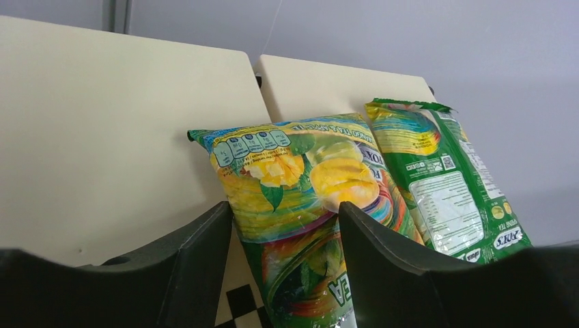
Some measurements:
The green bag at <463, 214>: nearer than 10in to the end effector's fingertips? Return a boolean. true
